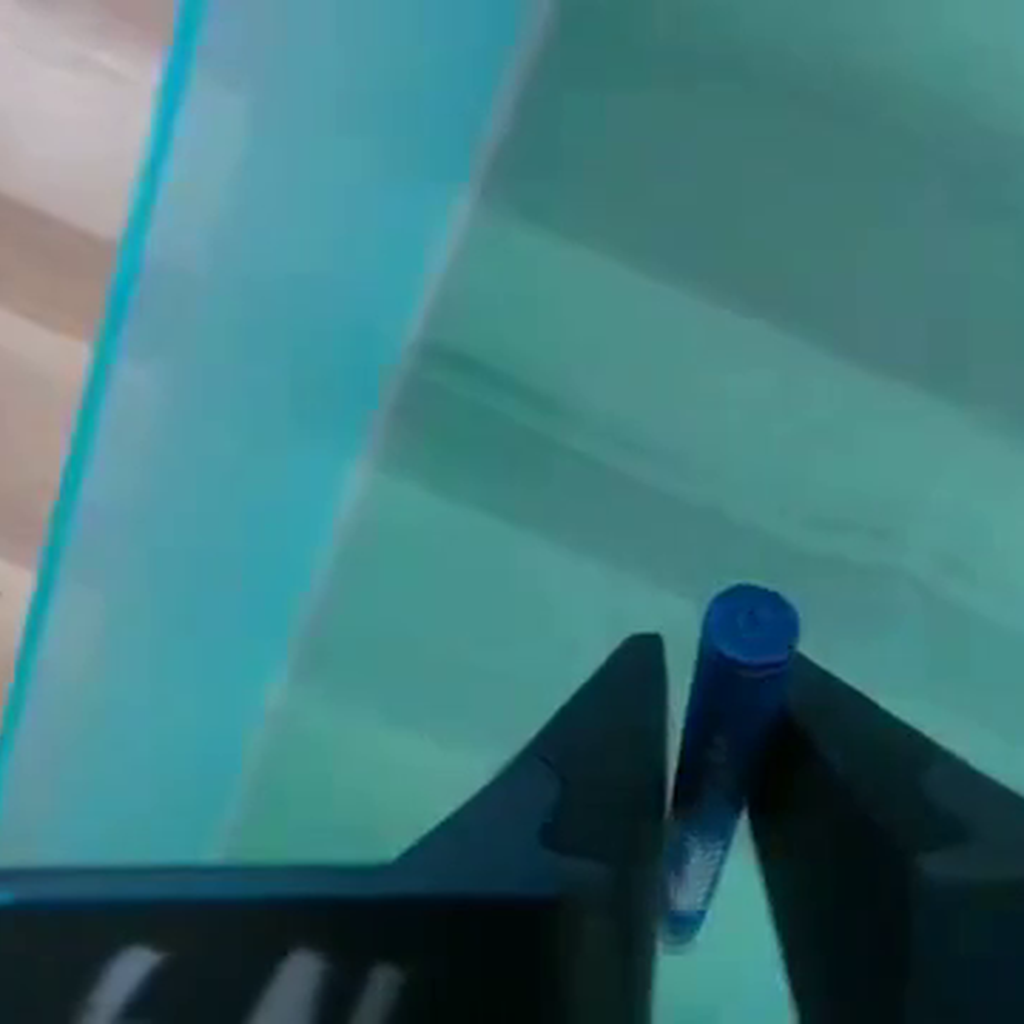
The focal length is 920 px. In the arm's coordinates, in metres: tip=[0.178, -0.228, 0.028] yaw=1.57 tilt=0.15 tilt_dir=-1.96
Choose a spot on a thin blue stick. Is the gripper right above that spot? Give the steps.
Thin blue stick: at (726, 698)
Where the gripper would land: (726, 564)
Offset right in the image ~ 0.002 m
Offset up in the image ~ 0.010 m (measured in the arm's xy plane; from this camera angle, the point appears below the landing spot)
Image right, in the arm's axes = (cos(yaw), sin(yaw)) = (cos(1.57), sin(1.57)) = (0.001, 1.000)
Image up, in the arm's axes = (-sin(yaw), cos(yaw)) = (-1.000, 0.001)
Move = offset right * image right + offset up * image up = 0.002 * (0.001, 1.000) + 0.010 * (-1.000, 0.001) = (-0.010, 0.002) m
Goal = tip + move = (0.178, -0.228) + (-0.010, 0.002) = (0.168, -0.226) m
Length of the move = sqrt((-0.010)**2 + 0.002**2) = 0.010 m
Lined up (within 0.02 m)? 0.010 < 0.02, so yes
